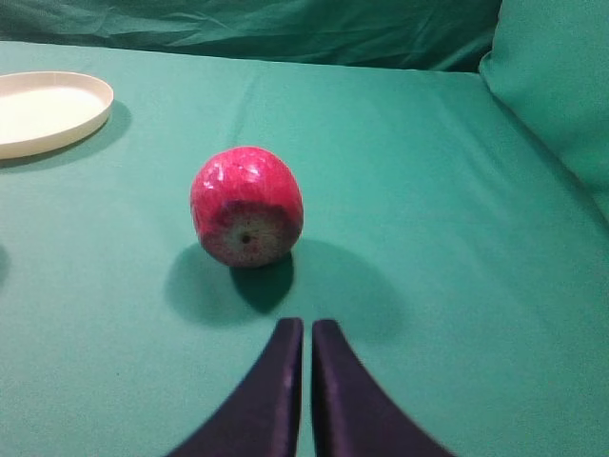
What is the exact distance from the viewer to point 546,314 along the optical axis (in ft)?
1.056

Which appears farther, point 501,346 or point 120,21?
point 120,21

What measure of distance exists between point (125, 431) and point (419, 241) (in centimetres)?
23.8

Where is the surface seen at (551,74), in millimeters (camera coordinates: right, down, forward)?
(235, -145, 483)

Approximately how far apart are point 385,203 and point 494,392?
0.185 m

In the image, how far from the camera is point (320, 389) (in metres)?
0.098

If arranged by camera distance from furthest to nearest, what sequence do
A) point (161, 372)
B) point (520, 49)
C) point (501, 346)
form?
point (520, 49) > point (501, 346) > point (161, 372)

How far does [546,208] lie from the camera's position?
1.385ft

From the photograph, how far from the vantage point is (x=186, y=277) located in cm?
33.6

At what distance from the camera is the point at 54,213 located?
0.389m

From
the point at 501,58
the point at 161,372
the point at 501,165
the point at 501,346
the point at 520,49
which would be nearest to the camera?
the point at 161,372

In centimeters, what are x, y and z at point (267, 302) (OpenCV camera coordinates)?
(-2.8, 5.3, 32.0)

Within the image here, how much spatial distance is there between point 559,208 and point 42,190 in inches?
17.29

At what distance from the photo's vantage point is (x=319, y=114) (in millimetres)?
554

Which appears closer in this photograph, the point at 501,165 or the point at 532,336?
the point at 532,336

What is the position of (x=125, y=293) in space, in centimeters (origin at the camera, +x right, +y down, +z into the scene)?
(-12.3, 4.7, 32.3)

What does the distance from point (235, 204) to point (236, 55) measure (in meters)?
0.497

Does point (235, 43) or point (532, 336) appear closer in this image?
point (532, 336)

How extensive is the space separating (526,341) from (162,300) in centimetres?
23.1

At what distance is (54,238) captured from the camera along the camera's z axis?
0.365m

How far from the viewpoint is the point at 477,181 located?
17.78 inches

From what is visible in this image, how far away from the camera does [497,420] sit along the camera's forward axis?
0.260m

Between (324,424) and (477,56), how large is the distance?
70.5 centimetres
